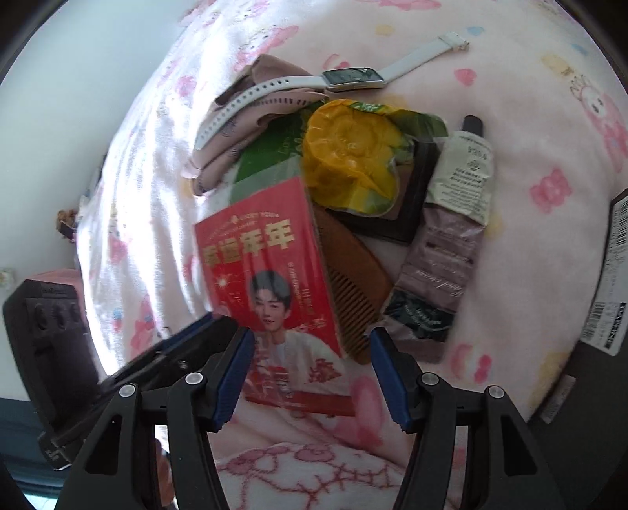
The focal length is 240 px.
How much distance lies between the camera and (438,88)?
0.121 m

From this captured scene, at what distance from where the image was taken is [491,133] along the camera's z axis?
0.107m

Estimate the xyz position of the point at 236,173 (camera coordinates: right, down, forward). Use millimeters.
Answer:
(-57, -72, 169)

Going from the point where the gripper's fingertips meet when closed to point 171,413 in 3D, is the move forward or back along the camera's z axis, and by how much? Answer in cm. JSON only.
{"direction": "back", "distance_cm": 7.4}

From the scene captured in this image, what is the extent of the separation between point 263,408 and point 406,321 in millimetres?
127

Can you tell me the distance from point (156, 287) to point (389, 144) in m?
0.259

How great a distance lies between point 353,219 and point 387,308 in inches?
2.16

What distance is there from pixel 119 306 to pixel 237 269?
0.245m

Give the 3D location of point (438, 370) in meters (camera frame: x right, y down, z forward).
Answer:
(0.075, 0.060, 0.119)

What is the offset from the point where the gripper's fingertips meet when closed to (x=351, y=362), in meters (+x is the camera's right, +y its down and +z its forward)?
(0.024, 0.021, 0.009)

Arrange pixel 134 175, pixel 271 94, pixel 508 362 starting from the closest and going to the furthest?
1. pixel 508 362
2. pixel 271 94
3. pixel 134 175

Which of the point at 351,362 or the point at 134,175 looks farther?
the point at 134,175

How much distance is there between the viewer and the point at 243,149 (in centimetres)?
16.8

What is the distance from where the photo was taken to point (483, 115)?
107mm

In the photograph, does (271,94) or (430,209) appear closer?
(430,209)

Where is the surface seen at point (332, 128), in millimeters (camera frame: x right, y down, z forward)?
(13, -83, 126)

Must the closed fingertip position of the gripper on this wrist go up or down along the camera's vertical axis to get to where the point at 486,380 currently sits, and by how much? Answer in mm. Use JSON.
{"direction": "down", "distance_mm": 30}

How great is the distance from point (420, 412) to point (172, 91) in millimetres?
484

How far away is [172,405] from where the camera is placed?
0.058 m

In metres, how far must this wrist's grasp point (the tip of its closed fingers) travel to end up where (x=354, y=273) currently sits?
0.041

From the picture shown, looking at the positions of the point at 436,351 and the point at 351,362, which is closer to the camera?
the point at 436,351

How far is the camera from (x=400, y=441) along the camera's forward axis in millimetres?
122

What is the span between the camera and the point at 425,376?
75 mm

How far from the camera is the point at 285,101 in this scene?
0.144 meters

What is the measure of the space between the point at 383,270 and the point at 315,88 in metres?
0.146

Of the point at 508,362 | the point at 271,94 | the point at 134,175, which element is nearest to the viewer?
the point at 508,362

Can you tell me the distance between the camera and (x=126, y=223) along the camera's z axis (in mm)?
277
